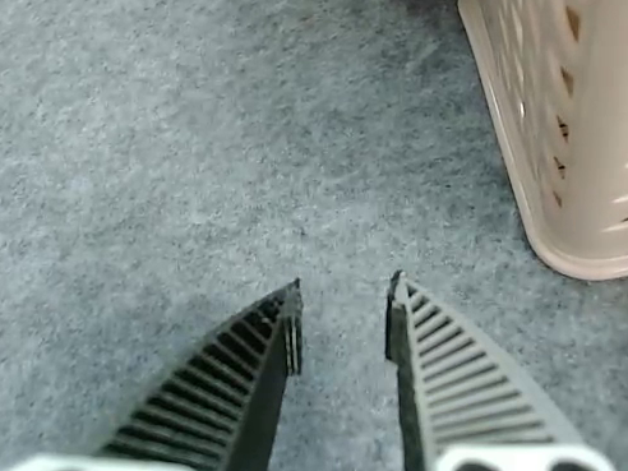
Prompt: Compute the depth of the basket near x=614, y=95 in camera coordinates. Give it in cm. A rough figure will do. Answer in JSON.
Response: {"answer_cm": 10}

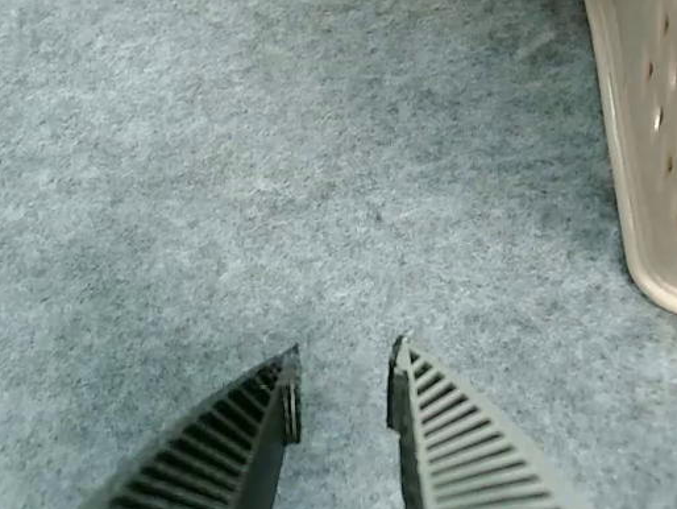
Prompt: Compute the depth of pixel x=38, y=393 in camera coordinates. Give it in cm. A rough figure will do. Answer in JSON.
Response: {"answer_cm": 19}

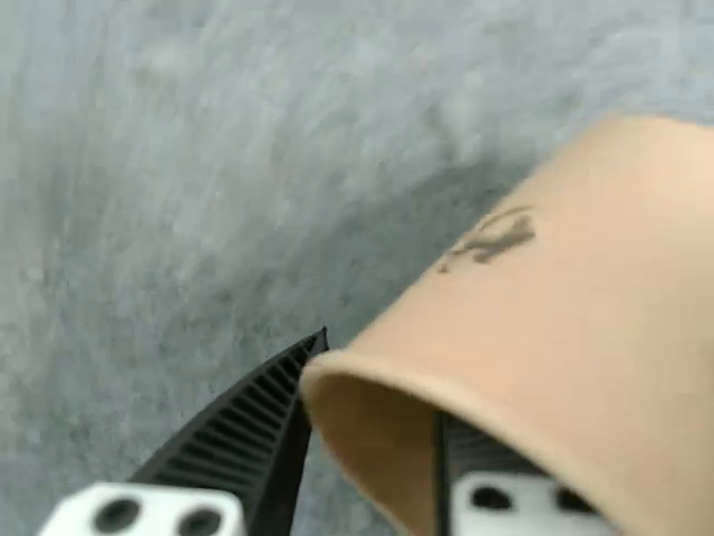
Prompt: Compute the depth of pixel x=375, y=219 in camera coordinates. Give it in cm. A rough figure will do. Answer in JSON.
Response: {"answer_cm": 15}

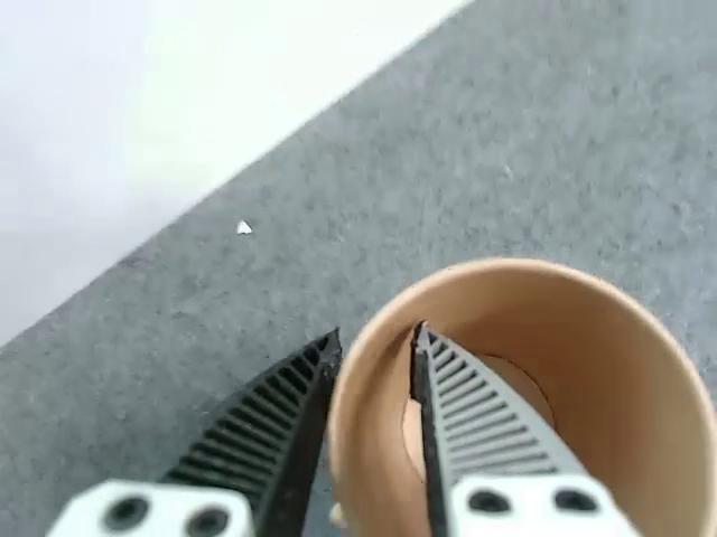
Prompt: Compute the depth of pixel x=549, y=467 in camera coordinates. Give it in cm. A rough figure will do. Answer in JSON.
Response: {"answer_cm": 8}

